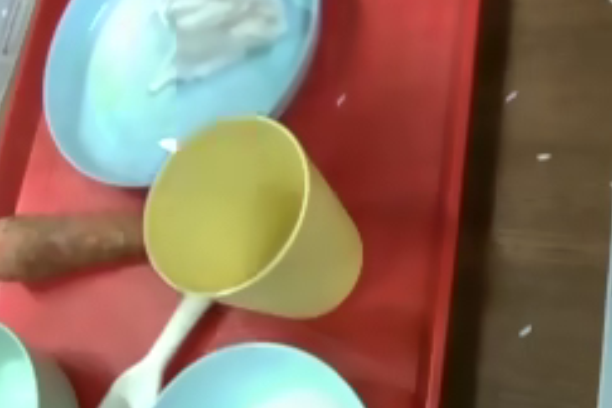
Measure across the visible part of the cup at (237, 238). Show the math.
True size: about 7.6 cm
Edge pixels: (172, 284), (324, 180)
Apparent size = sqrt((324 - 172)^2 + (284 - 180)^2) = 184 px
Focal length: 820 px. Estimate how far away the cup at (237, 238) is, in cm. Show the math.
Distance = focal length * true size / apparent size = 820 * 7.6 / 184 = 33.9 cm
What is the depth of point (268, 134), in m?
0.332
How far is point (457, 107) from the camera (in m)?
0.375
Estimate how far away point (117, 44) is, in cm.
50.2
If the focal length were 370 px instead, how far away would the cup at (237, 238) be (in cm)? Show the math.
Distance = focal length * true size / apparent size = 370 * 7.6 / 184 = 15.3 cm
